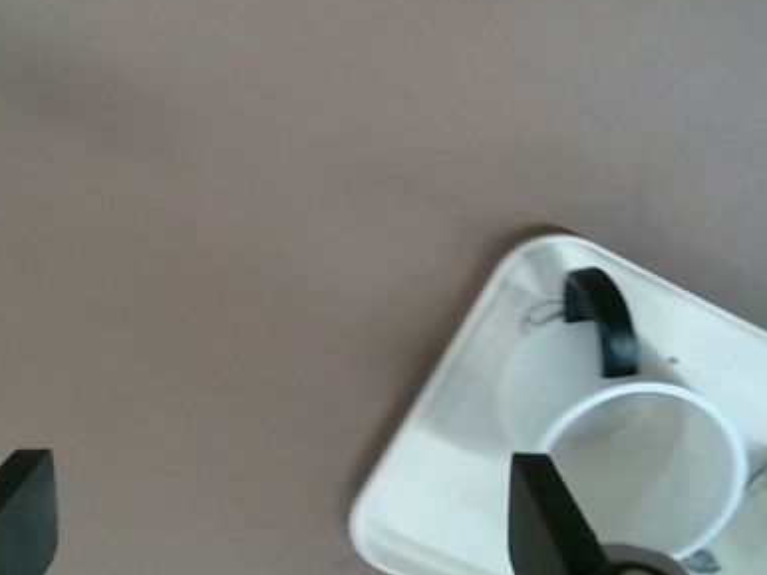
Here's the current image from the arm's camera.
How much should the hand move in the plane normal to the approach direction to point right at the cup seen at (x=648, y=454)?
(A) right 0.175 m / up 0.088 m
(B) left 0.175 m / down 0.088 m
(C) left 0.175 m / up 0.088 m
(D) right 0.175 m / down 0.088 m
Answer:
D
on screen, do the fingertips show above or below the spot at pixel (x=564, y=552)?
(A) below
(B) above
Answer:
B
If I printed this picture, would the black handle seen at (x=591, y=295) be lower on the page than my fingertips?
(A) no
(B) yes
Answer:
A
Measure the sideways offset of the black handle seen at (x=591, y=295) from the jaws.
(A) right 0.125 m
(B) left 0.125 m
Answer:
A
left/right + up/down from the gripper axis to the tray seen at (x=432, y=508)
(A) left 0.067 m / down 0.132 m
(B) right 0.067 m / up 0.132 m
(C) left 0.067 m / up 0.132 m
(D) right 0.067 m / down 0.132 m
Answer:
D
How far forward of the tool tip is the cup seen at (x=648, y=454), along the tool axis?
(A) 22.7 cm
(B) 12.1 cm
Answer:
A
